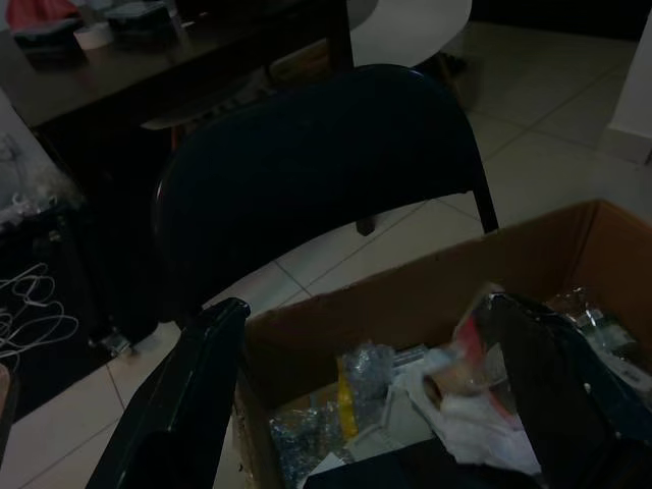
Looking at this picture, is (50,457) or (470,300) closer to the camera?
(470,300)

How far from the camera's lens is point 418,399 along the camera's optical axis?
46.8 centimetres

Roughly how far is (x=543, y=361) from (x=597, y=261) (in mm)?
519

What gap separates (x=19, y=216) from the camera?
1.35m

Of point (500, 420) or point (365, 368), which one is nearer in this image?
point (500, 420)

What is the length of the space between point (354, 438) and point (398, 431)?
52mm

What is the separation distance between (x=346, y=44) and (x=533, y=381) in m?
0.99

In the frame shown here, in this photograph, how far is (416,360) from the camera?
52.5 centimetres

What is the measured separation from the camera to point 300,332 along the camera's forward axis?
0.47m

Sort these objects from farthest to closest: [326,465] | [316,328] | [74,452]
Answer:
[74,452], [316,328], [326,465]

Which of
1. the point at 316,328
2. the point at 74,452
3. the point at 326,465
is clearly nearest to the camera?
the point at 326,465

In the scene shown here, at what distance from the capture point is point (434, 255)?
18.76 inches

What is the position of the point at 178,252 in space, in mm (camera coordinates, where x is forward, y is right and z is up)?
(465, -170, -8)

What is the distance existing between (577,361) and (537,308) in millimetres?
19

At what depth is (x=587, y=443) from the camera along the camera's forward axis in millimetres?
70

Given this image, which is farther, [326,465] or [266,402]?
[266,402]

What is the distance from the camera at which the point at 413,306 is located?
1.673 ft

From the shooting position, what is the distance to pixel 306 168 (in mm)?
500

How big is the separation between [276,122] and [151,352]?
88.2 cm

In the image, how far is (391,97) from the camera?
0.51 metres

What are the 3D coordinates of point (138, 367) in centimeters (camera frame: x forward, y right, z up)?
(110.3, -51.1, -32.2)

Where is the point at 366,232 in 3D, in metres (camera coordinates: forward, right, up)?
(1.290, 0.106, 0.038)

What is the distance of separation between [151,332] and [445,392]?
96.0cm
